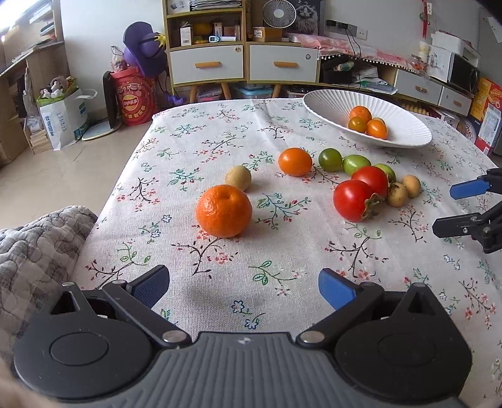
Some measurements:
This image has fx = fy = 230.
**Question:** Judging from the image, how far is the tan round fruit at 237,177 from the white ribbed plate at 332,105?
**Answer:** 25.0 centimeters

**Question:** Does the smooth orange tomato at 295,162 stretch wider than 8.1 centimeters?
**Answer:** no

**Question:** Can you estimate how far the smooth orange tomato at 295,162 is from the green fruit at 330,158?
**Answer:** 4.4 centimeters

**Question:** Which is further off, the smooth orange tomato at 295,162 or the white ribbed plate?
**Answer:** the white ribbed plate

